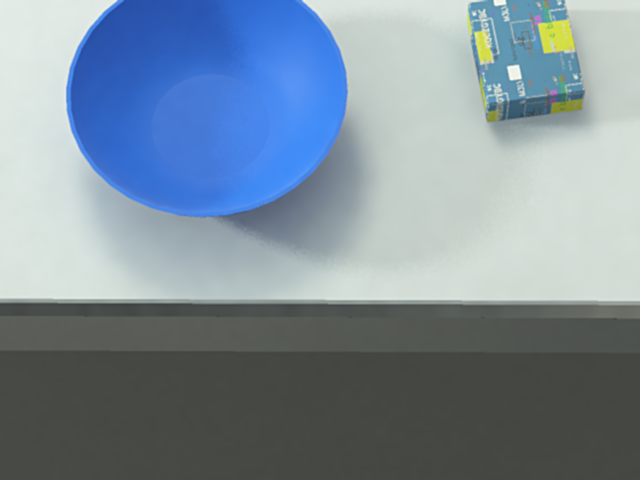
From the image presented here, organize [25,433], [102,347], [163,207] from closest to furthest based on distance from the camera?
[102,347] → [25,433] → [163,207]

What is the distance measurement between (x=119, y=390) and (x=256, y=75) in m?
0.388

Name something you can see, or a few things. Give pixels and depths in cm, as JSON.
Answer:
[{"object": "box", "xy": [525, 58], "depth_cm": 167.6}]

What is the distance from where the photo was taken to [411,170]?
1671 mm

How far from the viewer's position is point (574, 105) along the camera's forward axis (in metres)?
1.681

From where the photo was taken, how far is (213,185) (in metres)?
1.662

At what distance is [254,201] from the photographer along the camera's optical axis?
64.07 inches

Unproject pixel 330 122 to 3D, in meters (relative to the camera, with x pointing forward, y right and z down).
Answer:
(1.643, 0.007, -0.078)

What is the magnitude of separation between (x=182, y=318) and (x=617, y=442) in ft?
0.910

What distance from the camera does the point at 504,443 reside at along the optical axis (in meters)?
1.436

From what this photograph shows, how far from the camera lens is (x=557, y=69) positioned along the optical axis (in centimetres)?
167.2

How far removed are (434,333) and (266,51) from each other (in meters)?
0.425

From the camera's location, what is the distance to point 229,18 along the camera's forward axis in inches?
66.75

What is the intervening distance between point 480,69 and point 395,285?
16.4cm

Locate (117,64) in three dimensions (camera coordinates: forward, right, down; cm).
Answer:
(168.1, -13.7, -11.9)

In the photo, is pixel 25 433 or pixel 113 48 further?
pixel 113 48

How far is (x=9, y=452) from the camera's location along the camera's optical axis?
4.779ft

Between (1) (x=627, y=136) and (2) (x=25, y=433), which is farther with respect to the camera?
(1) (x=627, y=136)
